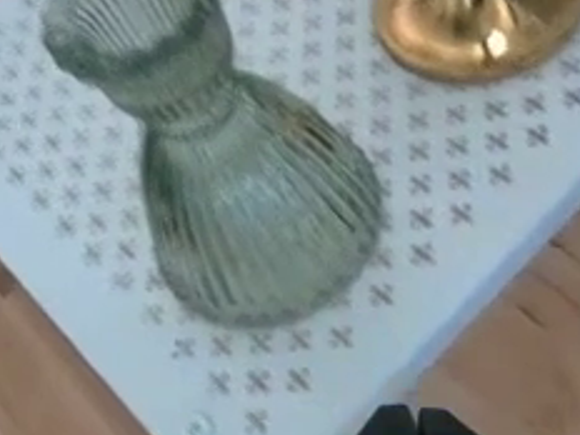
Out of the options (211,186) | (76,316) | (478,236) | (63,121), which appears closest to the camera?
(211,186)

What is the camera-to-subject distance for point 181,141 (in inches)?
7.54

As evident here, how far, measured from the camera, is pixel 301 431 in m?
0.206

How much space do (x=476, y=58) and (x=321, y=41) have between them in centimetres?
5.4

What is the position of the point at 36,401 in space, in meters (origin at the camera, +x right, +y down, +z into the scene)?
(-0.130, 0.095, 0.421)

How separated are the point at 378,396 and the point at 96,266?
9.9 cm

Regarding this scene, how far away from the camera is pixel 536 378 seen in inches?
13.78

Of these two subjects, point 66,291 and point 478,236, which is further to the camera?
point 66,291

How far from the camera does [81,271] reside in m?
0.254

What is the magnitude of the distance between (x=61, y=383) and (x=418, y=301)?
264 millimetres

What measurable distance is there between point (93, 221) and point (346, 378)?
0.332ft

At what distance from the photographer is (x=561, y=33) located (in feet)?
0.784

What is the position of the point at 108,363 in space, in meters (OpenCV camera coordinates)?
(-0.052, 0.042, 0.235)

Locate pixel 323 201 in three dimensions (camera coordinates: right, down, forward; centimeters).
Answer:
(0.9, -0.4, 21.2)

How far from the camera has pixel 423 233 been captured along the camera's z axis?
22.5cm

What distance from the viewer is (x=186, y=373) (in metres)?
0.225

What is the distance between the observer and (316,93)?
26.1cm

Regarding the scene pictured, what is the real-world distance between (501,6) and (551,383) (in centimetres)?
17.9

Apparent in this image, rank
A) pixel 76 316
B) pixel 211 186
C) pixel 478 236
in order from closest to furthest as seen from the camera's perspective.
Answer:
1. pixel 211 186
2. pixel 478 236
3. pixel 76 316

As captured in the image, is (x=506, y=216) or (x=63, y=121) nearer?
(x=506, y=216)

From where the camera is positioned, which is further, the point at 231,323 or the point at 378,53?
the point at 378,53

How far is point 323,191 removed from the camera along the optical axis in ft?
0.697
